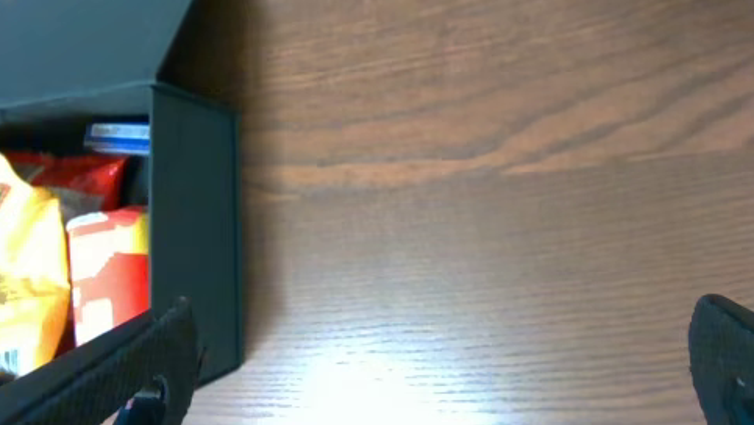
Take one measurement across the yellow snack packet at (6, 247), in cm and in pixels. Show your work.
True size ~ 12.5 cm
Edge pixels: (6, 160), (6, 371)
Size in pixels = 371 - 160 = 211 px
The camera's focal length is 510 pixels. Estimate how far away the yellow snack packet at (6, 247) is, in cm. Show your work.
Depth = focal length * true size / size in pixels = 510 * 12.5 / 211 = 30.2 cm
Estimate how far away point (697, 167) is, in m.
0.294
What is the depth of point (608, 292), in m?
0.296
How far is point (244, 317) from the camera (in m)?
0.347
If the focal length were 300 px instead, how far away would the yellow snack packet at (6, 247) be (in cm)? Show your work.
Depth = focal length * true size / size in pixels = 300 * 12.5 / 211 = 17.8 cm
